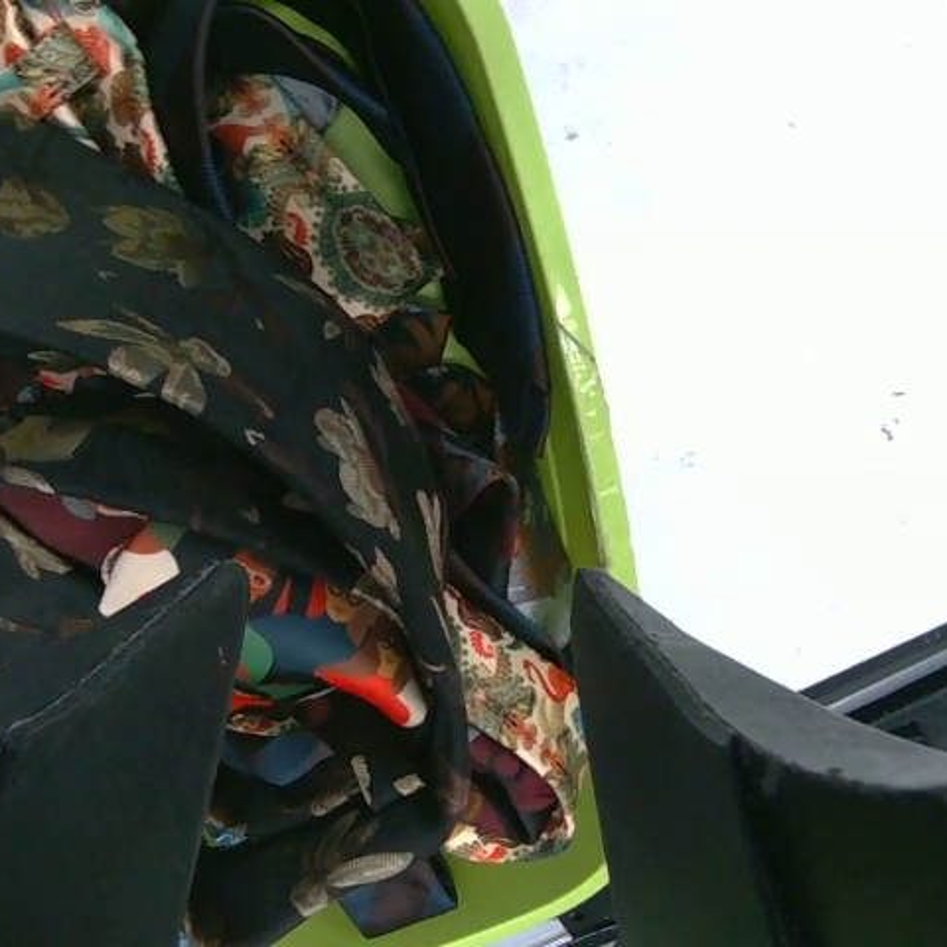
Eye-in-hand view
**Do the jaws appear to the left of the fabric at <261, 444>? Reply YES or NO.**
NO.

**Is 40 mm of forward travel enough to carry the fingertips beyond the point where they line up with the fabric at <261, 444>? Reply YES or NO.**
YES.

